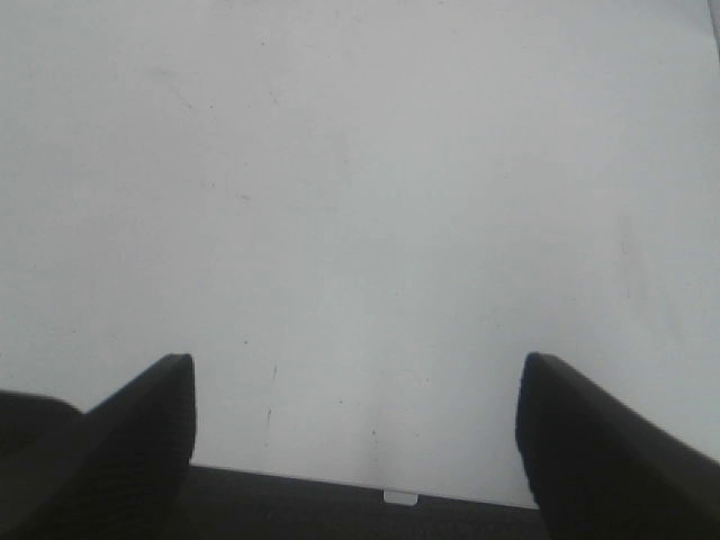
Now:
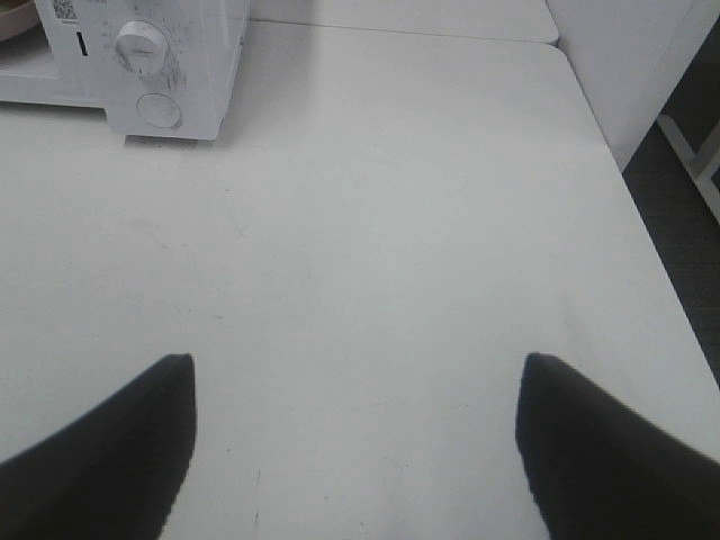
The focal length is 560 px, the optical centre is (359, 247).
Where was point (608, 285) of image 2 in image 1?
[679, 211]
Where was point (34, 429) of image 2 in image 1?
[46, 294]
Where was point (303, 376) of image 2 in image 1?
[329, 274]
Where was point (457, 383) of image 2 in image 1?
[492, 302]
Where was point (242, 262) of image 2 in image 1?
[274, 136]
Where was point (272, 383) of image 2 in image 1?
[296, 277]
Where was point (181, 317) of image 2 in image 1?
[204, 192]
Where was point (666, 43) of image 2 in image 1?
out of view
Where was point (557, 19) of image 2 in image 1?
out of view
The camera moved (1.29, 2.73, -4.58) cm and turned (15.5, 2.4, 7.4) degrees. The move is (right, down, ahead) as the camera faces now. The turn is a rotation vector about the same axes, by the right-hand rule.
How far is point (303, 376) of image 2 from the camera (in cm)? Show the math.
Same point in image 1: (329, 274)
Lens distortion: small
Without the rotation = (329, 274) rotated by (-15.5, -2.4, -7.4) degrees = (317, 437)
Disparity in y = 437 - 376 = 61 px
Pixels from centre = 437 - 247 = 190 px
Depth = (focal length × move down - pixels from centre × move ahead) / disparity = (560 × 2.73 - 190 × (-4.58)) / 61 = (1528.8 - (-870.2)) / 61 = 2399 / 61 = 39.3 cm
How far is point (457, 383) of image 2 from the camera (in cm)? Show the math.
Same point in image 1: (492, 302)
Lens distortion: small
Without the rotation = (492, 302) rotated by (-15.5, -2.4, -7.4) degrees = (491, 444)
Disparity in y = 444 - 383 = 61 px
Pixels from centre = 444 - 247 = 197 px
Depth = (focal length × move down - pixels from centre × move ahead) / disparity = (560 × 2.73 - 197 × (-4.58)) / 61 = (1528.8 - (-902.26)) / 61 = 2431.06 / 61 = 39.9 cm
